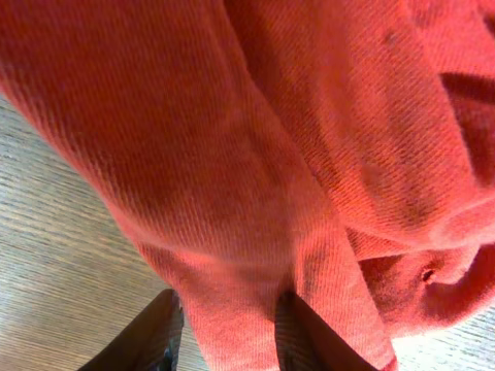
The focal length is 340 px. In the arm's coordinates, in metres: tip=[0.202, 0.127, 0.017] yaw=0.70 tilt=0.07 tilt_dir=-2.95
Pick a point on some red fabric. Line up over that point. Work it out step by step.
Red fabric: at (308, 140)
Spot straight below the gripper: (228, 284)
Error right in the picture ~ 0.022 m
Error up in the picture ~ 0.043 m
Picture right, in the arm's axes = (cos(yaw), sin(yaw)) = (cos(0.70), sin(0.70)) = (0.765, 0.644)
Picture up, in the arm's axes = (-sin(yaw), cos(yaw)) = (-0.644, 0.765)
Move = error right * picture right + error up * picture up = 0.022 * (0.765, 0.644) + 0.043 * (-0.644, 0.765) = (-0.011, 0.047) m
New position = tip + move = (0.202, 0.127) + (-0.011, 0.047) = (0.191, 0.174) m
Length of the move = sqrt((-0.011)**2 + 0.047**2) = 0.048 m
Lined up before the move (within 0.02 m)? 0.048 >= 0.02, so no
